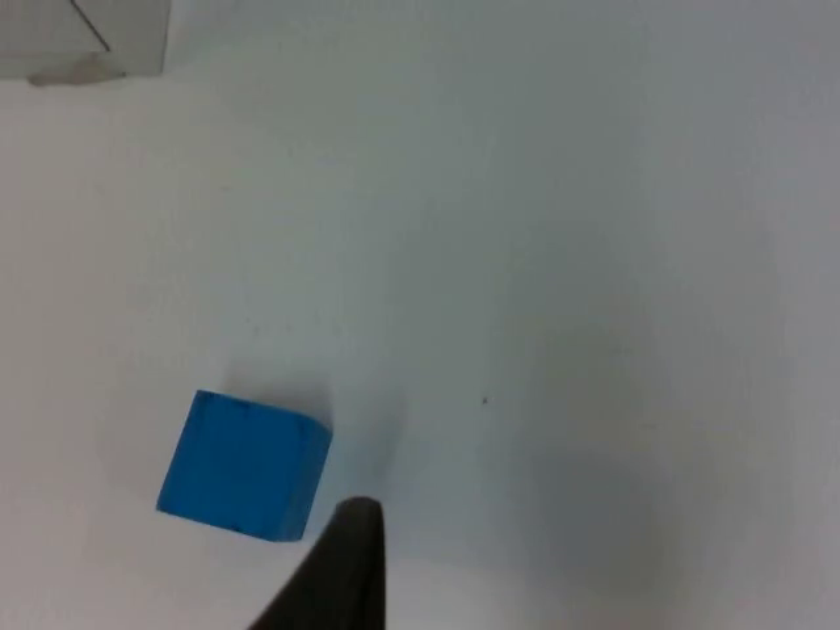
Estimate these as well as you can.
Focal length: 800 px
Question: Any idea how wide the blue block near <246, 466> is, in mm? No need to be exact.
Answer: 60

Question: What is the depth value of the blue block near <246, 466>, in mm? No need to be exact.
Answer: 306

